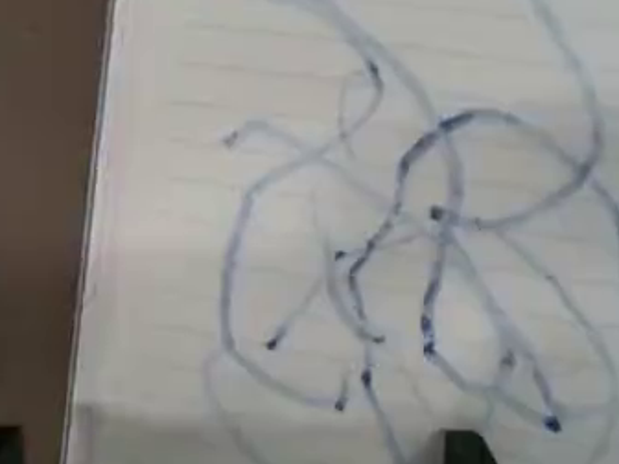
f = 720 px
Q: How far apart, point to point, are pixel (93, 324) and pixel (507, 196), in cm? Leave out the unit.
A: 9.0
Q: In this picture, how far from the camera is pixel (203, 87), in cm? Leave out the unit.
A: 14.5
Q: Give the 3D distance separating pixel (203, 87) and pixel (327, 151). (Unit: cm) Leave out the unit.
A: 2.9
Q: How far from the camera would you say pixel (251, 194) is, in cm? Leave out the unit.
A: 14.6
